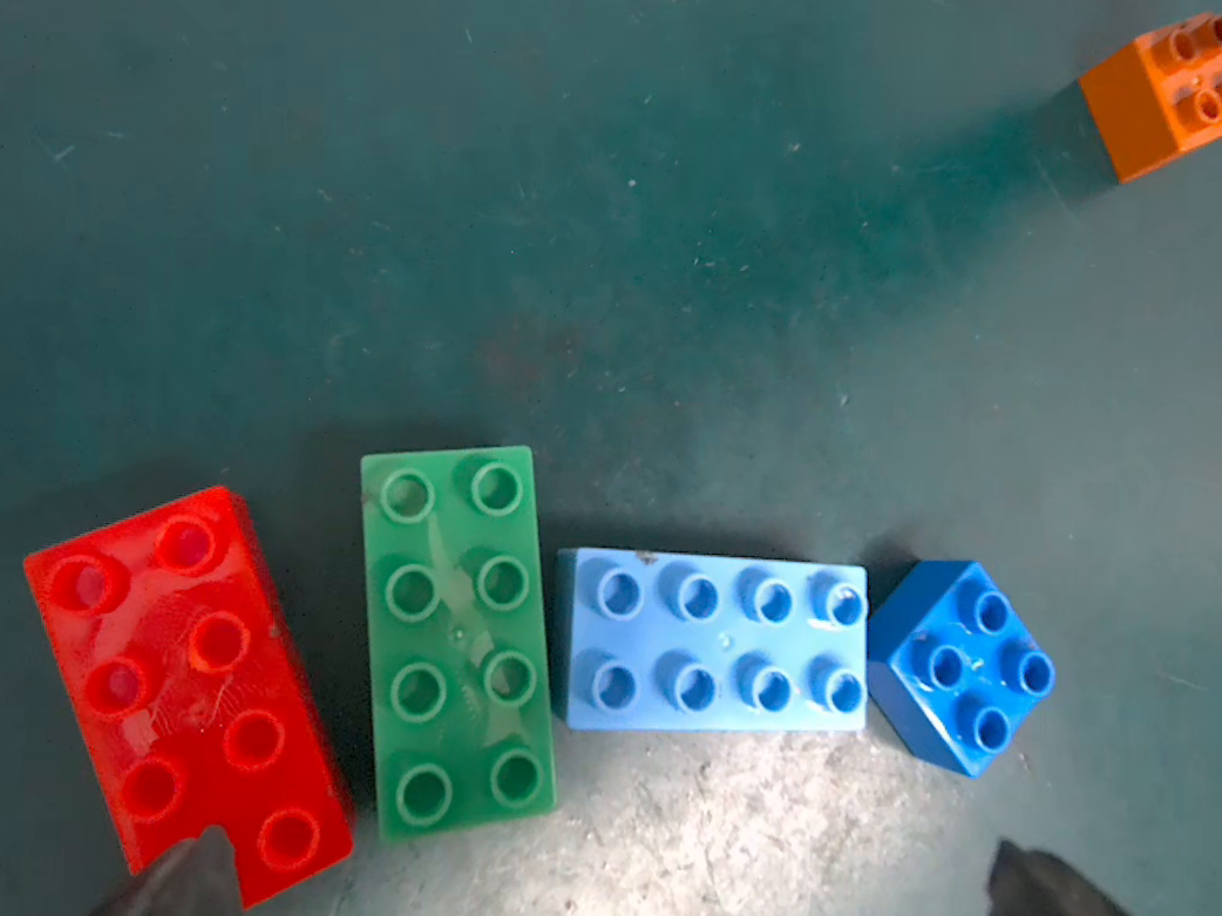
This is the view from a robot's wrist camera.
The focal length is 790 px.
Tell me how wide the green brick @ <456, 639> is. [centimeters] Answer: Looks like 3.1 centimeters.
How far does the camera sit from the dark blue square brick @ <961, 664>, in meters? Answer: It's 0.163 meters away.
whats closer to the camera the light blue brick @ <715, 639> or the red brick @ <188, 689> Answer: I'd say the red brick.
